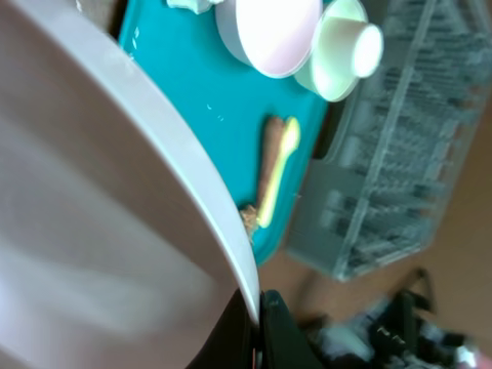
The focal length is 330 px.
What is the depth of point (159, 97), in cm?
6.5
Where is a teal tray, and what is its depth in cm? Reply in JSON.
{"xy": [226, 97], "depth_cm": 35.8}
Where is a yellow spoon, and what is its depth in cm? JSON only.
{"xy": [289, 144], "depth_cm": 45.4}
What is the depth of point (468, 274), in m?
0.939
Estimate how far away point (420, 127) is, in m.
0.708
